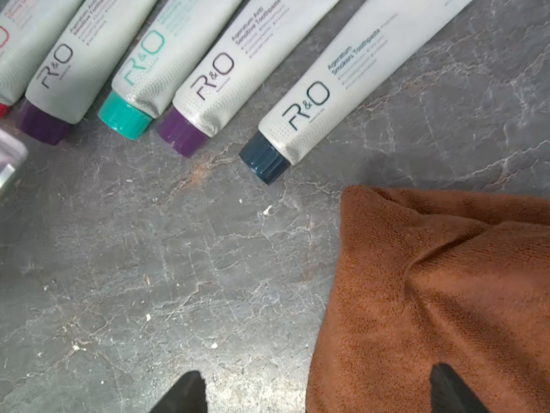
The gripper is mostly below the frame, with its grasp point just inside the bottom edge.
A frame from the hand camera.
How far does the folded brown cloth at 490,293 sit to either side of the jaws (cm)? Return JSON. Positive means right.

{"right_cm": 8.9}

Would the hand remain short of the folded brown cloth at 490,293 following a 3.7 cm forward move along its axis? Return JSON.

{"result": true}

